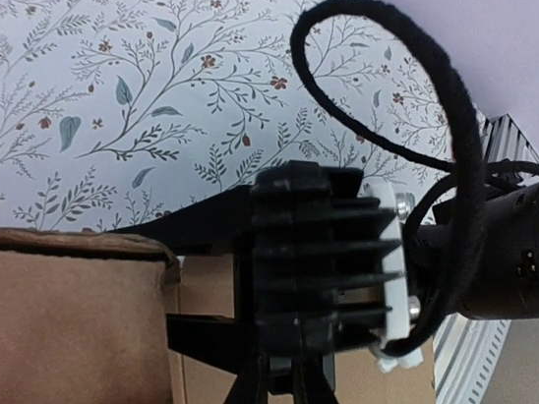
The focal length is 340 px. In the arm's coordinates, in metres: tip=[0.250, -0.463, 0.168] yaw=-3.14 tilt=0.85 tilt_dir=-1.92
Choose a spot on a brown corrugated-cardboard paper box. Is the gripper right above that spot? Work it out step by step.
Brown corrugated-cardboard paper box: at (68, 340)
Going straight down, the gripper lands at: (201, 325)
Error right in the picture ≈ -0.061 m
Error up in the picture ≈ 0.004 m
Picture right, in the arm's axes = (cos(yaw), sin(yaw)) = (cos(-3.14), sin(-3.14)) = (-1.000, -0.002)
Picture up, in the arm's axes = (-sin(yaw), cos(yaw)) = (0.002, -1.000)
Move = error right · picture right + error up · picture up = -0.061 · (-1.000, -0.002) + 0.004 · (0.002, -1.000) = (0.061, -0.004) m
New position = tip + move = (0.250, -0.463) + (0.061, -0.004) = (0.311, -0.467) m
Distance to move = √(0.061² + (-0.004)²) = 0.061 m
Lined up (within 0.02 m)? 0.061 ≥ 0.02, so no
